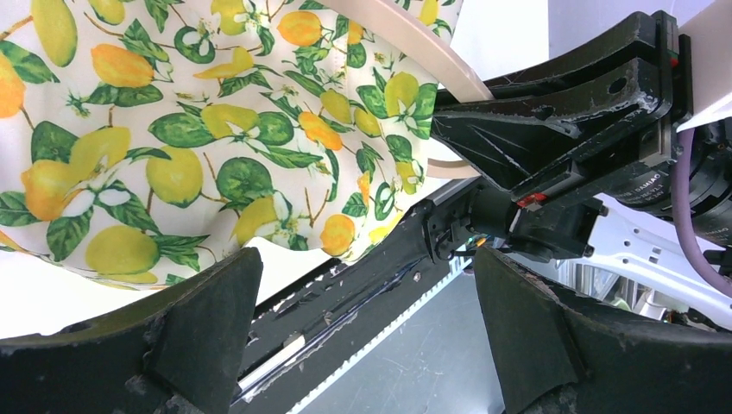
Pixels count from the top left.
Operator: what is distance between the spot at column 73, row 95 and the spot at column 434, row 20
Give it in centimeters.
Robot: They're about 18.9 cm apart.
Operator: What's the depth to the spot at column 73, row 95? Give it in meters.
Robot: Approximately 0.148 m.
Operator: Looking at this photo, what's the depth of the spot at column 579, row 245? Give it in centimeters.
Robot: The camera is 38.4 cm from the spot at column 579, row 245.
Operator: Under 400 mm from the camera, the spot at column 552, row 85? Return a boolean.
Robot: true
